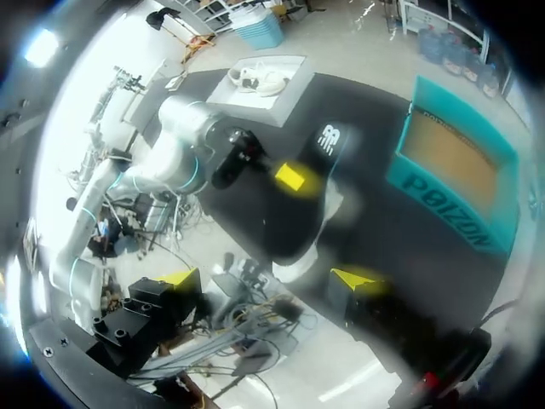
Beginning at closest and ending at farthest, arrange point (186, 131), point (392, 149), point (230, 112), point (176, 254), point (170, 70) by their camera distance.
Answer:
point (186, 131), point (392, 149), point (230, 112), point (176, 254), point (170, 70)

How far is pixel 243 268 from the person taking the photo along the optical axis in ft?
4.04

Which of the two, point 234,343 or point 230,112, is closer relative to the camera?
point 230,112

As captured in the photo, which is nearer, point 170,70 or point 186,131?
point 186,131

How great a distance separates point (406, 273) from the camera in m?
0.33

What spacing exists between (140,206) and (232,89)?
172.9 centimetres

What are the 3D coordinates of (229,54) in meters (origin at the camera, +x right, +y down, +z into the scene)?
(-0.670, -2.720, 2.299)

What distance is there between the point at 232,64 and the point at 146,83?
2306 millimetres

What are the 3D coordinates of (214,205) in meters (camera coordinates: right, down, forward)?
(-0.196, -0.003, 0.649)

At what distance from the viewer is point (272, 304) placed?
1118mm

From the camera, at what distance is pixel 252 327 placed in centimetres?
106.1

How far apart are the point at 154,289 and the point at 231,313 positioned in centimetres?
125.2

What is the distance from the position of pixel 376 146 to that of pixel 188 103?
1.617ft

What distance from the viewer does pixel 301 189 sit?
0.854 feet

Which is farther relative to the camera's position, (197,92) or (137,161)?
(137,161)

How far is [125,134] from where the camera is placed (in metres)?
3.09

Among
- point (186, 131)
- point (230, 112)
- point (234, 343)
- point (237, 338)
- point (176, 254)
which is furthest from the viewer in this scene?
point (176, 254)

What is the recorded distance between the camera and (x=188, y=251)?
5.756 ft

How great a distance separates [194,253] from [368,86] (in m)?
1.90

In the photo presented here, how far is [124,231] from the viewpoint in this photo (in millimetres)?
2024

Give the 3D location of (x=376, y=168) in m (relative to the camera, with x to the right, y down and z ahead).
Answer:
(0.296, -0.103, 0.413)

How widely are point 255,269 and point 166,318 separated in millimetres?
1209

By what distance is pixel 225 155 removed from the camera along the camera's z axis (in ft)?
0.88
